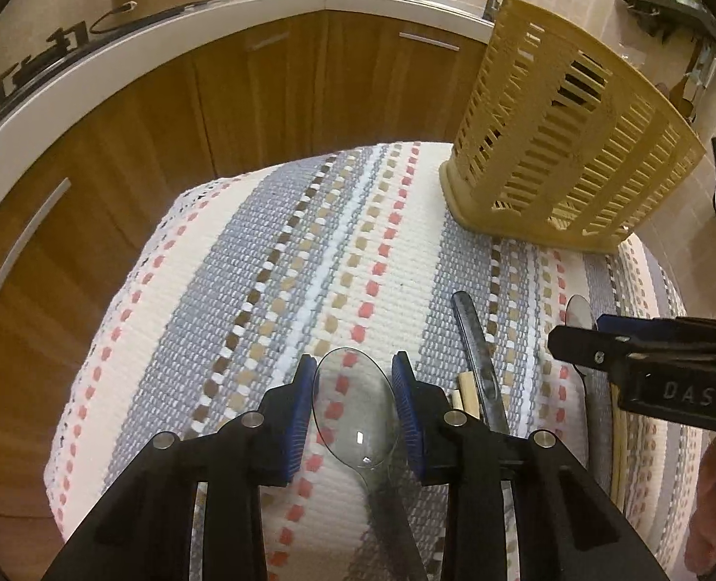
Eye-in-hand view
> What's the 3D distance the surface at 422,82 to the surface at 584,340? A rough figure will do. Tell me briefly.
roughly 739 millimeters
> Is the surface at 296,245 nearer to the point the photo was taken from than the surface at 422,82? Reply YES or NO.
YES
> Give me the range from the camera to the surface at 556,92. A rough figure will do. Tell me briefly.
Looks like 93 millimeters.
> What depth would a depth sensor at the camera report for the surface at 247,227? A rough figure will do. Tell me briefly.
Looks like 166 millimeters.
